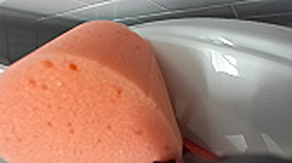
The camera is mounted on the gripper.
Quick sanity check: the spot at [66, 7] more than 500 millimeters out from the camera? no
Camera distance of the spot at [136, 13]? approximately 224 millimeters
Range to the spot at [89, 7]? approximately 228 millimeters
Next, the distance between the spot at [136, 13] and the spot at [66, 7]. approximately 112 millimeters
